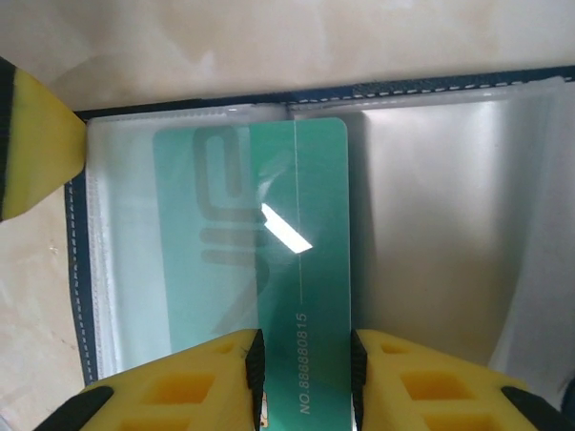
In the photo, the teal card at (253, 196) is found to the left of the gripper.
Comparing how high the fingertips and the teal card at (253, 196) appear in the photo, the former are lower.
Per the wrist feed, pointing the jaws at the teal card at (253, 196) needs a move up.
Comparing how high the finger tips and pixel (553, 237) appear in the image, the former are lower.
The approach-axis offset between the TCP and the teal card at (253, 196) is 0.02 m.
